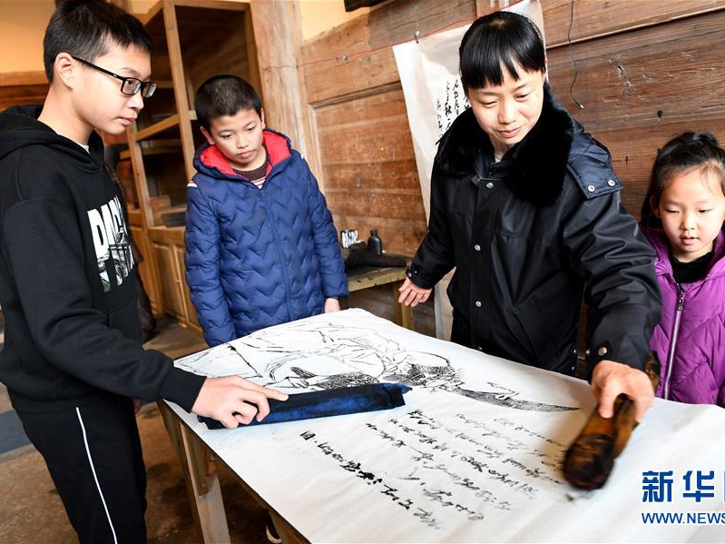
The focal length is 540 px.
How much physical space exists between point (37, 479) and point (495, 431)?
2473mm

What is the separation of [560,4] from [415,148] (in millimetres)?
833

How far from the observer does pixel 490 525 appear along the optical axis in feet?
2.23

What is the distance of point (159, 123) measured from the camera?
381 cm

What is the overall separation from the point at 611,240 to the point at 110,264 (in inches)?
42.1

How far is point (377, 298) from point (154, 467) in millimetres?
1433

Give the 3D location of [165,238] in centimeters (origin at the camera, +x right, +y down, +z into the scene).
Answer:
(-149, -25, 415)

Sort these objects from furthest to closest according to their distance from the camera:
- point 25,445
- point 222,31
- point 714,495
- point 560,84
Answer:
1. point 222,31
2. point 25,445
3. point 560,84
4. point 714,495

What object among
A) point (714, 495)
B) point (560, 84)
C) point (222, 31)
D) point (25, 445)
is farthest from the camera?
point (222, 31)

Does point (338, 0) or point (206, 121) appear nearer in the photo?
point (206, 121)

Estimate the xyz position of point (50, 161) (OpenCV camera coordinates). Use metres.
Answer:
(-0.62, -0.22, 1.09)

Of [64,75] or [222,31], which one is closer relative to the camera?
[64,75]

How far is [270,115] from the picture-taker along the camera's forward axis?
10.6 feet

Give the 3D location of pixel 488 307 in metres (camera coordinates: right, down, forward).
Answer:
(0.30, 0.09, 1.30)

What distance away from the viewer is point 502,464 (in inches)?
31.7

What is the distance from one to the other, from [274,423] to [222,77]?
4.18 feet

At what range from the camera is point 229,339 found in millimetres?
1900

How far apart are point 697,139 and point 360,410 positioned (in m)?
1.09

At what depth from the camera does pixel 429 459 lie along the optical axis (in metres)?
0.85

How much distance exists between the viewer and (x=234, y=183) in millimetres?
1896

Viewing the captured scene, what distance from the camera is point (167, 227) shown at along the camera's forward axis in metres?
4.22

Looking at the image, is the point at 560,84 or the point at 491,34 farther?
the point at 560,84

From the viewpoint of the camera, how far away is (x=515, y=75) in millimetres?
1052
